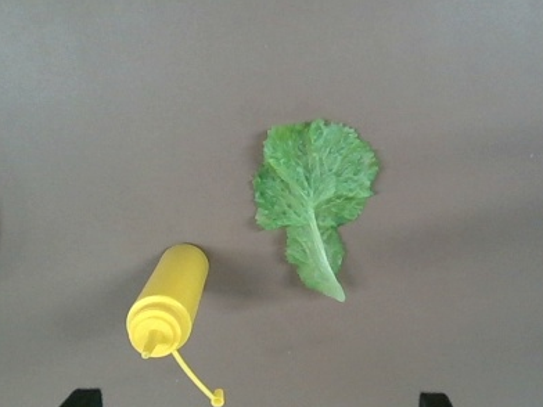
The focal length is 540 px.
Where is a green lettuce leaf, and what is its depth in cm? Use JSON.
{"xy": [315, 179], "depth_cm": 49.8}
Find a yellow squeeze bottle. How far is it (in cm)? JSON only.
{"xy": [164, 310], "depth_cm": 38.7}
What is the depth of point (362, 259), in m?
0.544
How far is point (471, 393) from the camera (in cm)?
59.1
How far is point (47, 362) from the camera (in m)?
0.550
